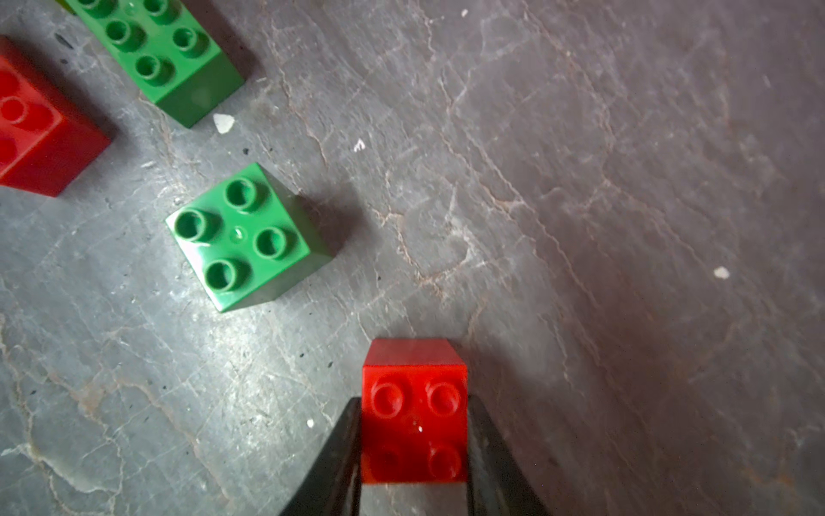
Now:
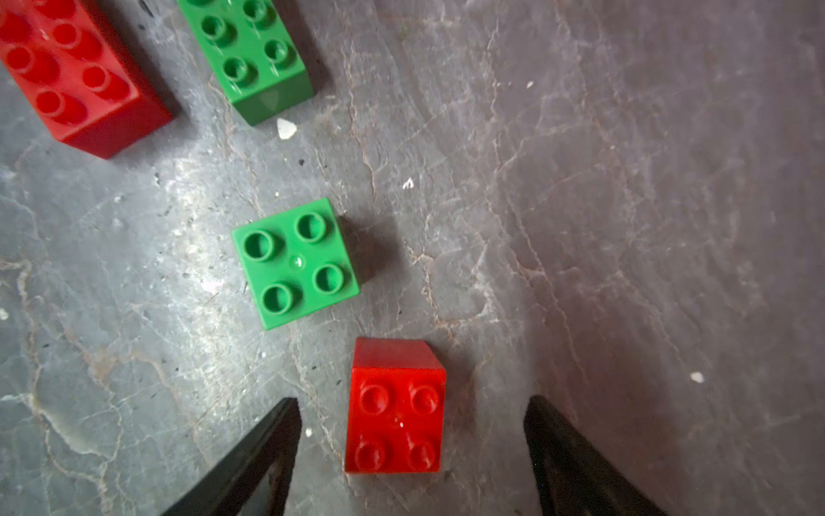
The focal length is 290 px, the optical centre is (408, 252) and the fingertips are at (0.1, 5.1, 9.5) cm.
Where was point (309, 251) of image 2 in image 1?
[247, 220]
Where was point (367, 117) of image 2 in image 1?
[302, 90]
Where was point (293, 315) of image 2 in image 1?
[245, 290]
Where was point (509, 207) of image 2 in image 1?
[470, 143]
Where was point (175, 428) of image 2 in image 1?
[174, 448]
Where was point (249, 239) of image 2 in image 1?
[181, 221]
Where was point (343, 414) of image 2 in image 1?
[341, 398]
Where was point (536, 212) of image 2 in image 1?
[500, 141]
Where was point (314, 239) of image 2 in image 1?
[247, 204]
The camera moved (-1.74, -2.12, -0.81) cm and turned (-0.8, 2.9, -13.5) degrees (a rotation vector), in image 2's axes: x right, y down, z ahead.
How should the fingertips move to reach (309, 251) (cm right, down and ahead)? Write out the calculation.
Match in image 1: (247, 220)
Lens distortion: small
Without the rotation = (247, 220) rotated by (0.8, -2.9, 13.5) degrees = (240, 175)
Shift in y = 175 − 251 = -76 px
Pixels from centre = 175 − 252 = -77 px
Depth = (focal length × move down − pixels from centre × move ahead) ÷ shift = (290 × (-2.12) − (-77) × (-0.81)) ÷ (-76) = (-614.8 − 62.37) ÷ (-76) = -677.17 ÷ (-76) = 8.9 cm
Right of the camera = (x − centre x) × depth ÷ focal length = (309 − 408) × 8.9 ÷ 290 = -3.0 cm
Down from the camera = (y − centre y) × depth ÷ focal length = (251 − 252) × 8.9 ÷ 290 = 0.0 cm
Offset = (right, down, depth) − fingertips = (-3.0, 0.0, 8.9) − (0.1, 5.1, 9.5) = (-3.1, -5.1, -0.6) cm
If I closed now, would that point be between the fingertips? no
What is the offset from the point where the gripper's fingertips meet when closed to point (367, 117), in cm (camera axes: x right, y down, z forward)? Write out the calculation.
Match in image 1: (302, 90)
Lens distortion: small
Without the rotation = (302, 90) rotated by (0.8, -2.9, 13.5) degrees = (327, 59)
Shift in y = 59 − 117 = -58 px
Pixels from centre = 59 − 252 = -193 px
Depth = (focal length × move down − pixels from centre × move ahead) ÷ shift = (290 × (-2.12) − (-193) × (-0.81)) ÷ (-58) = (-614.8 − 156.33) ÷ (-58) = -771.13 ÷ (-58) = 13.3 cm
Right of the camera ≈ -1.9 cm
Down from the camera ≈ -5.8 cm
Offset = (right, down, depth) − fingertips = (-1.9, -5.8, 13.3) − (0.1, 5.1, 9.5) = (-2.0, -10.9, 3.8) cm
If I closed now, would that point be between the fingertips? no
